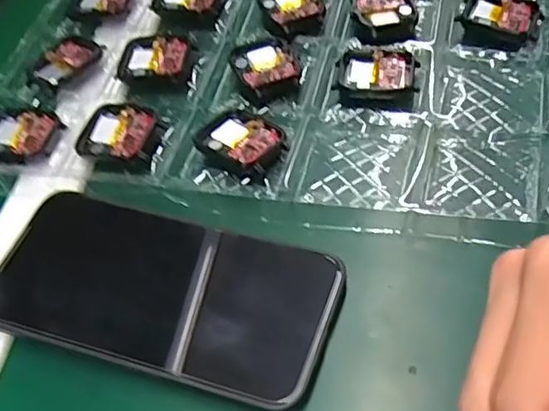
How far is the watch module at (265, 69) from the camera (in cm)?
34.8
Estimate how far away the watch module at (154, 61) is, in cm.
35.8
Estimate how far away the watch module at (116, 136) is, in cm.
32.6
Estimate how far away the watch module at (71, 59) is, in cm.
37.1
